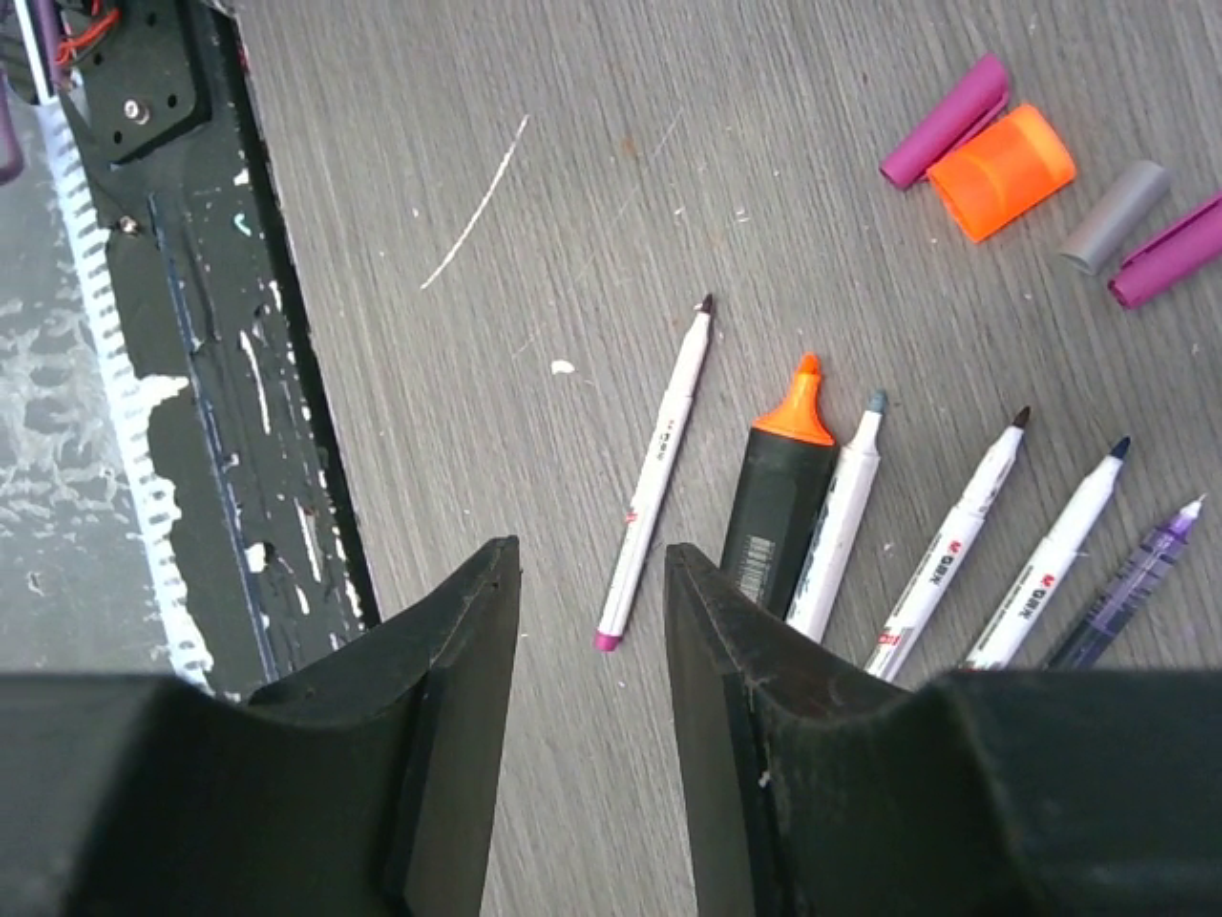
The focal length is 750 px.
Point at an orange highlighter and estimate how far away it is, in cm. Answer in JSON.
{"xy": [791, 447], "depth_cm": 24.1}
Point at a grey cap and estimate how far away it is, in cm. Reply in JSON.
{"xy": [1142, 182], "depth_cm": 20.5}
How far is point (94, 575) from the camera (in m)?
0.40
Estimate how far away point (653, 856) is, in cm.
28.9
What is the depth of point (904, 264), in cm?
23.9
